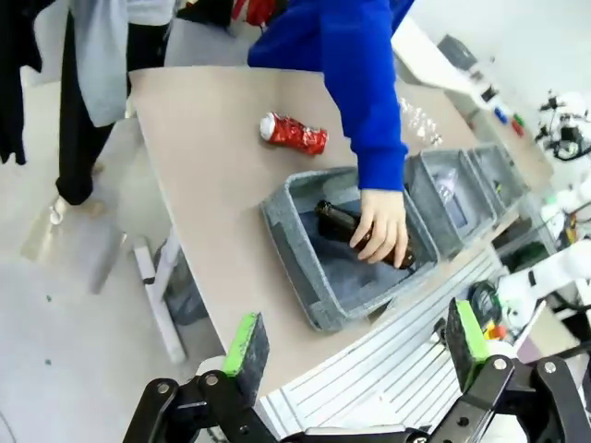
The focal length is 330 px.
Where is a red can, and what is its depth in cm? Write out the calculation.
Pixel: (294, 133)
Edges: (259, 124), (326, 144)
Apparent size = sqrt((326 - 259)^2 + (144 - 124)^2) = 70 px
True size ≈ 13.2 cm
Distance from the camera = focal length * true size / apparent size = 330 * 13.2 / 70 = 62.2 cm
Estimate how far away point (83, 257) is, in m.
1.129
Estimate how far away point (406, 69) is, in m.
1.242
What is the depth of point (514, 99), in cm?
268.3
